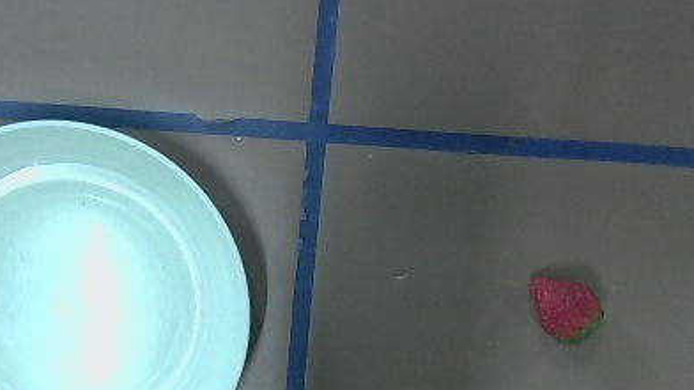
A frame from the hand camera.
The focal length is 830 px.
* **required jaw opening for the strawberry near (569, 309) (centimetres):** 2.8
